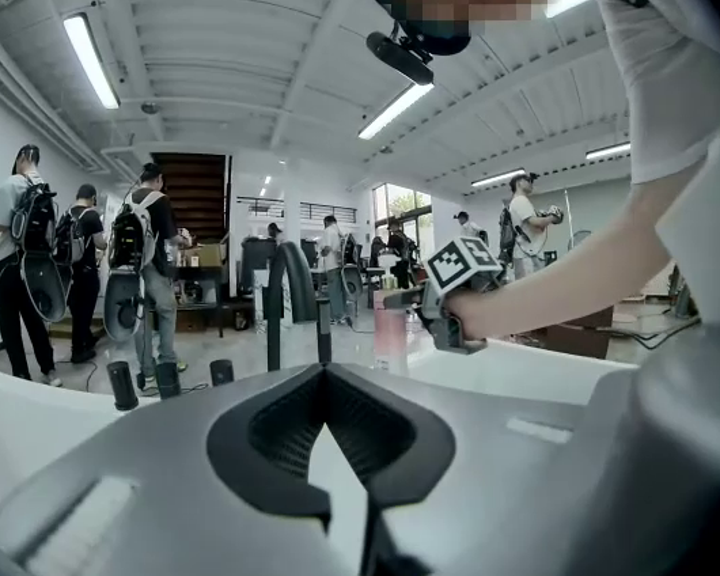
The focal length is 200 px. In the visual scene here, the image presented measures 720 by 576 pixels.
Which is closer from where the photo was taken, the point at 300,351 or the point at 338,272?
the point at 300,351

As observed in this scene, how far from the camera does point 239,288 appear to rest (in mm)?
2933

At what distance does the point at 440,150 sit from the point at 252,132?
328.7 cm

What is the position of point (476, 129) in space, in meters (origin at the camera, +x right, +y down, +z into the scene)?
(1.967, -2.453, 2.582)

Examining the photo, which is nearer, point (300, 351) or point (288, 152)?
point (300, 351)

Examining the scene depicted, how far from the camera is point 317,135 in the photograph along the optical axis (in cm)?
264.1

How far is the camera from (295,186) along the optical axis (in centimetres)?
294.5

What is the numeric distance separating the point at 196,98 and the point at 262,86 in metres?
0.762

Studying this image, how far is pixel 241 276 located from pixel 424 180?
4454 mm

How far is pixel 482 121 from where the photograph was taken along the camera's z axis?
7.714ft

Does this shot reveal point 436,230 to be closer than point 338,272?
No

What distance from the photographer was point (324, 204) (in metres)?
4.917

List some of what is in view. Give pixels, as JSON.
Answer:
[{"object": "bottle", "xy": [387, 337]}]

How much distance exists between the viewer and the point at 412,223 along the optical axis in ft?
16.468

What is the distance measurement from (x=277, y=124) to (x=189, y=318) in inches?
114.89

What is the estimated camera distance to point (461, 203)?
5.064m

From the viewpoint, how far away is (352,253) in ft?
9.661

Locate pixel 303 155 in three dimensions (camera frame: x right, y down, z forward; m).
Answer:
(-0.898, -2.227, 2.926)
